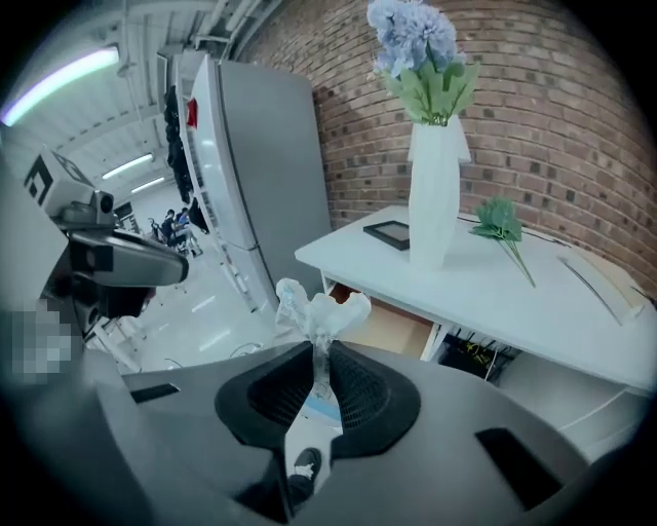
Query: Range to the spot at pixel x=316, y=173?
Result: 790 mm.
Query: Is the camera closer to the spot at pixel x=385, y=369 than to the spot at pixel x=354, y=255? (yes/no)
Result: Yes.
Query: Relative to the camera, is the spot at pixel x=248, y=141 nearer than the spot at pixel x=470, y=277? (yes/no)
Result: No.
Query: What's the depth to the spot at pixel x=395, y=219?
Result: 516 mm.
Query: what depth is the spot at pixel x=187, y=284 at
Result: 1812 mm.
